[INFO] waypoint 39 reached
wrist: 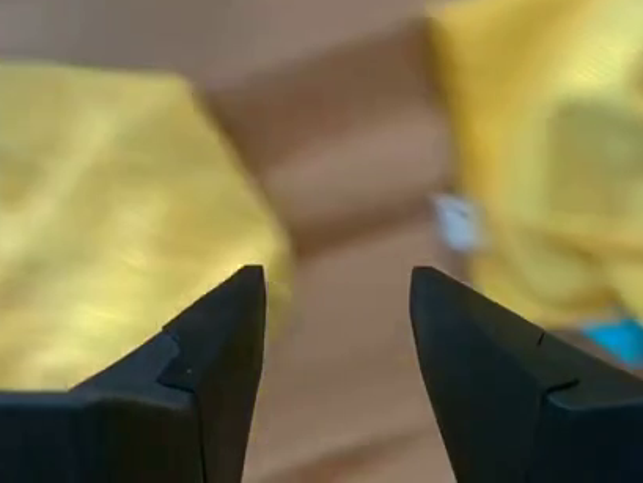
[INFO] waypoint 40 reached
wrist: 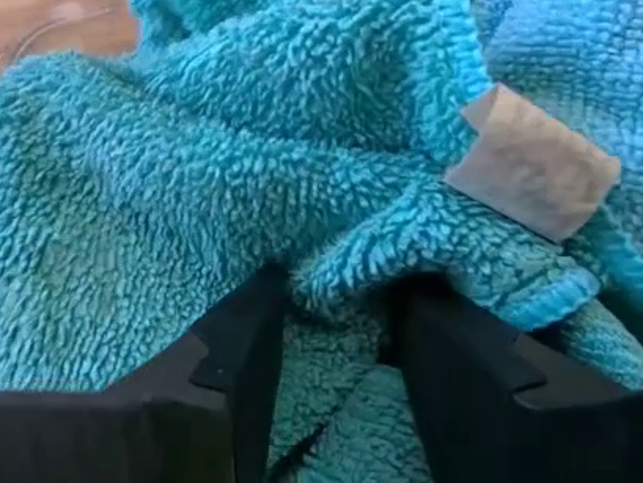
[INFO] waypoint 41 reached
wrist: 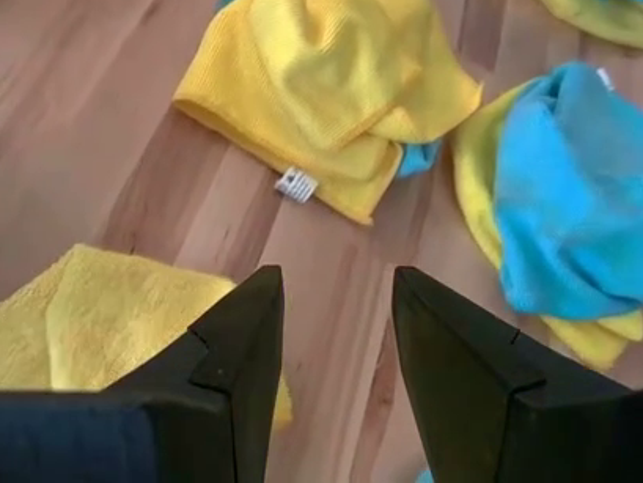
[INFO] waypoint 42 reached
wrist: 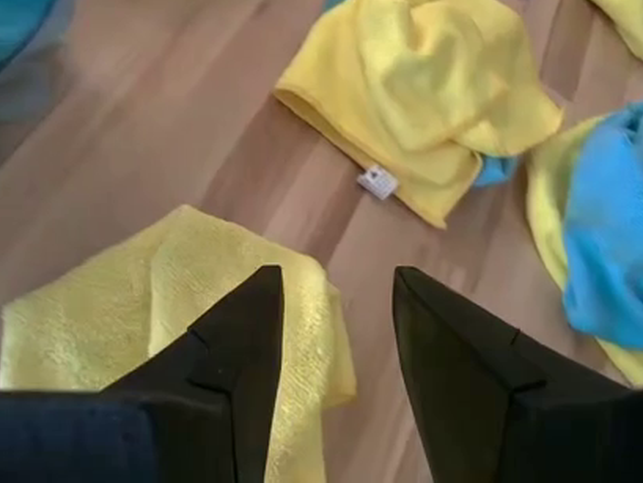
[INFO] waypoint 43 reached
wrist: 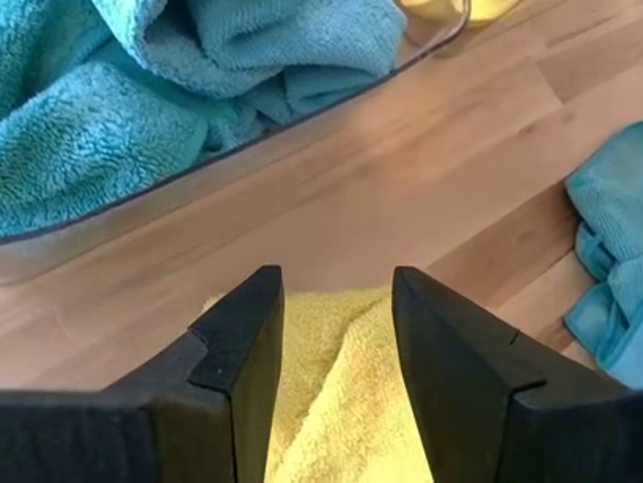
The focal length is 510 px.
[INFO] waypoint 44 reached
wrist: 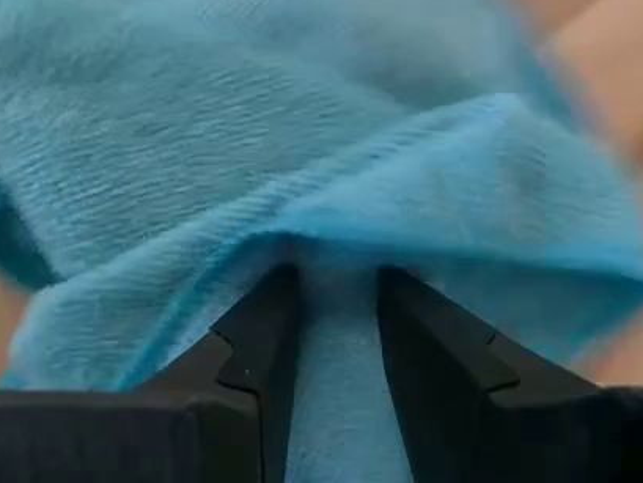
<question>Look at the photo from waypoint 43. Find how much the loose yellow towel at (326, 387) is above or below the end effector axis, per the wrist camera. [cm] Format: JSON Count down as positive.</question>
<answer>{"down_cm": 10.4}</answer>
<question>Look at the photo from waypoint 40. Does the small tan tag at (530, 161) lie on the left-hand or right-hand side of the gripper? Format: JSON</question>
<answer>{"answer": "right"}</answer>
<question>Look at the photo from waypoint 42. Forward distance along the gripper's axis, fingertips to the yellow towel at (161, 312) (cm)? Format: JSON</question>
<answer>{"answer_cm": 11.5}</answer>
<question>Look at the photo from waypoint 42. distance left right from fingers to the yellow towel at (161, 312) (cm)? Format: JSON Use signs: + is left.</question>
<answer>{"left_cm": 7.6}</answer>
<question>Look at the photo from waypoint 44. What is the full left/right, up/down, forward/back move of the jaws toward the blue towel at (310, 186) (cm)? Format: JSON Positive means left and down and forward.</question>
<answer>{"left_cm": 0.8, "down_cm": -2.4, "forward_cm": -0.1}</answer>
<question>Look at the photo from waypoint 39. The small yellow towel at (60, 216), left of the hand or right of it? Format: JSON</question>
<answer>{"answer": "left"}</answer>
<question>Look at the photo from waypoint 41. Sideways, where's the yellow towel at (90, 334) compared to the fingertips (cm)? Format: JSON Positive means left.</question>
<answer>{"left_cm": 10.3}</answer>
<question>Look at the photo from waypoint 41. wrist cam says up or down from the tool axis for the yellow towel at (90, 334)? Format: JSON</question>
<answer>{"answer": "down"}</answer>
